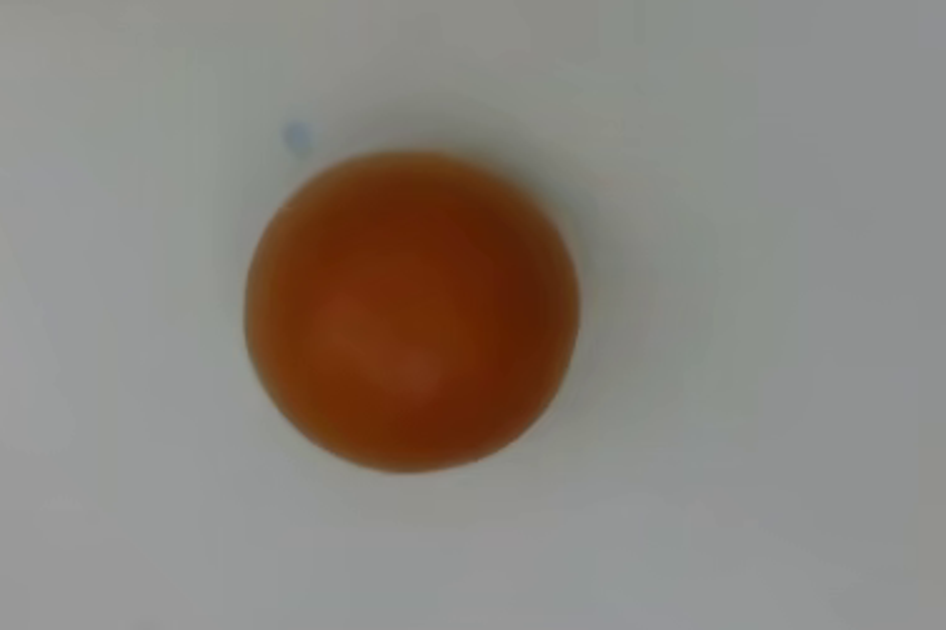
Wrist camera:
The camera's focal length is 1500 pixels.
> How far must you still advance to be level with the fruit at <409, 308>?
5.9 in
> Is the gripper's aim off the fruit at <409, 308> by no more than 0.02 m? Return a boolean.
false
